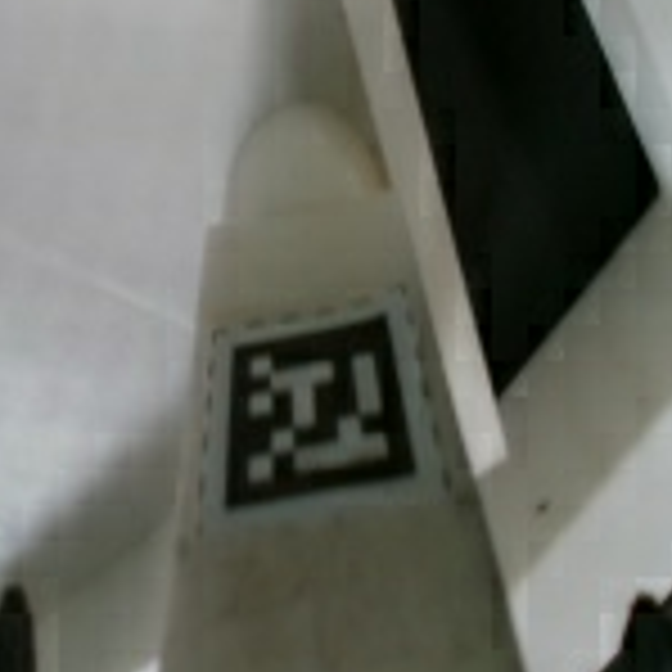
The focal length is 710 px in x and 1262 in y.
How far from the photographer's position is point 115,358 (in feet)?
0.473

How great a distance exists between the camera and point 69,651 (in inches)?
6.21

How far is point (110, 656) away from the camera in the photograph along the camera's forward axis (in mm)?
158

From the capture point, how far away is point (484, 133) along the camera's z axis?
14.0 centimetres

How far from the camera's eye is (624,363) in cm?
13.7

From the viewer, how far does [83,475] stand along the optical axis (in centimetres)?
15.1

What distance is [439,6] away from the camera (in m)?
0.132

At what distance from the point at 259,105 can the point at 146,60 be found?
0.070 ft

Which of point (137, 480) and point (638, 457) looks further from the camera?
point (137, 480)

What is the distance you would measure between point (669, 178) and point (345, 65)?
60mm

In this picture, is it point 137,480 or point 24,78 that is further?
point 137,480

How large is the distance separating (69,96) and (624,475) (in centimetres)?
10.7

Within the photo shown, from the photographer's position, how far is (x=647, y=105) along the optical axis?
0.125m

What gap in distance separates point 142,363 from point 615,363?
9.2cm

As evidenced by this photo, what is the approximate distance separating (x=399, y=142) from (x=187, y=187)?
0.041 m

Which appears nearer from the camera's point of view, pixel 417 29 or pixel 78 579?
pixel 417 29

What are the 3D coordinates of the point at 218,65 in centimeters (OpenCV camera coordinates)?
(-2.2, -2.8, 13.0)

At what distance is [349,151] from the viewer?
0.133m

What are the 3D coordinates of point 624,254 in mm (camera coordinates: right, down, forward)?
(57, -9, 147)

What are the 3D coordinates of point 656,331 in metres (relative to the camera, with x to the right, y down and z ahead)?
(0.058, -0.001, 0.134)

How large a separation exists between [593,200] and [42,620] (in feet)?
0.422
